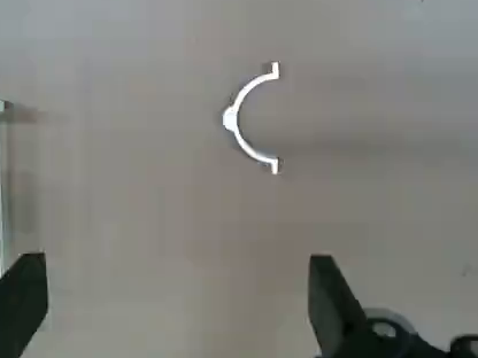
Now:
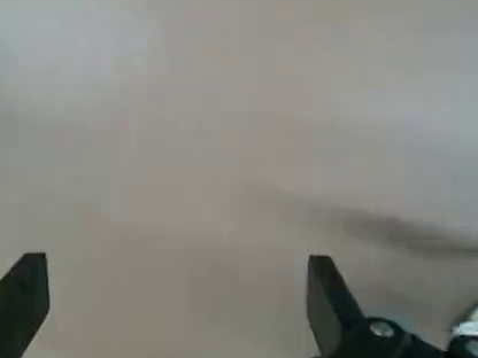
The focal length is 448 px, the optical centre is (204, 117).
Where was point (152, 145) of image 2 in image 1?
[288, 62]
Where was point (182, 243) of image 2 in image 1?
[330, 140]
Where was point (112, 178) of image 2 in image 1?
[259, 99]
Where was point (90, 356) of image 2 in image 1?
[270, 253]
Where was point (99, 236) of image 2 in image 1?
[258, 152]
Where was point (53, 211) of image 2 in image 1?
[214, 140]
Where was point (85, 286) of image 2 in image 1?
[254, 196]
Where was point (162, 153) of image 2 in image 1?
[298, 67]
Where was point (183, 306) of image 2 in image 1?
[341, 193]
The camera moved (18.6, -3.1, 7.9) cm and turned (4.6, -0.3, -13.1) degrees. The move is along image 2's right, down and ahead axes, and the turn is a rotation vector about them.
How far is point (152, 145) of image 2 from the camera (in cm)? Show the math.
Same point in image 1: (288, 62)
Lens distortion: small
Without the rotation = (288, 62) rotated by (-4.6, 0.3, 13.1) degrees = (296, 118)
Parallax in x = 296 - 152 = 144 px
Pixels from centre = 296 - 204 = 92 px
Depth = (focal length * move right - pixels from centre * move ahead) / parallax = (448 * 18.6 - 92 * 7.9) / 144 = (8332.8 - 726.8) / 144 = 7606 / 144 = 52.8 cm
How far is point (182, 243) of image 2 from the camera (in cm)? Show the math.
Same point in image 1: (330, 140)
Lens distortion: small
Without the rotation = (330, 140) rotated by (-4.6, 0.3, 13.1) degrees = (321, 205)
Parallax in x = 321 - 182 = 139 px
Pixels from centre = 321 - 204 = 117 px
Depth = (focal length * move right - pixels from centre * move ahead) / parallax = (448 * 18.6 - 117 * 7.9) / 139 = (8332.8 - 924.3) / 139 = 7408.5 / 139 = 53.3 cm
